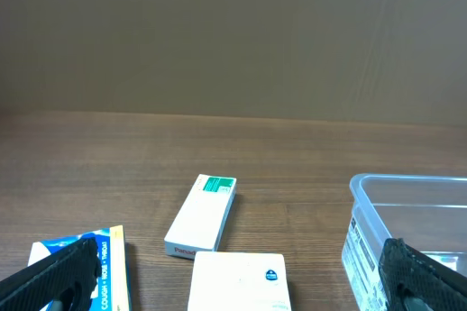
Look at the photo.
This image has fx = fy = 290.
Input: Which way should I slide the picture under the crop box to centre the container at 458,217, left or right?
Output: Left.
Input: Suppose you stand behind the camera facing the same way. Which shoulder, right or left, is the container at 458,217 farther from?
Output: Left.
